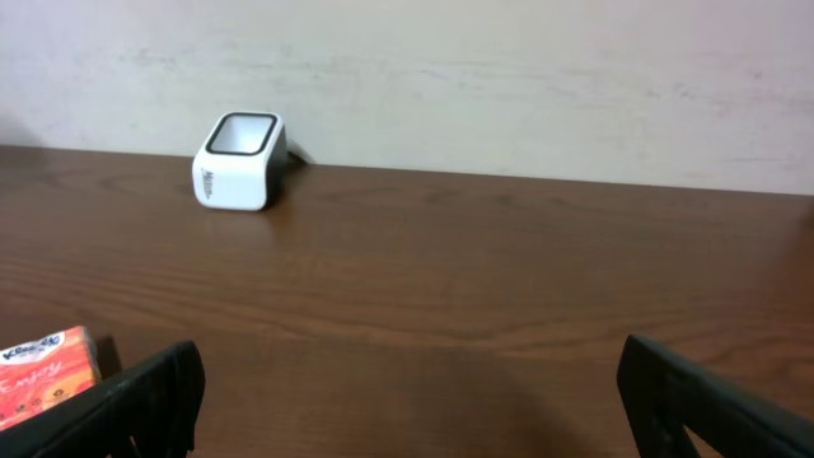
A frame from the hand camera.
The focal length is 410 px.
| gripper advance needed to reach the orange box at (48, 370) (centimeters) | 12.0 |
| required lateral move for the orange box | left |
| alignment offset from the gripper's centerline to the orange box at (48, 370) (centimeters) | left 22.0 / down 11.5 |
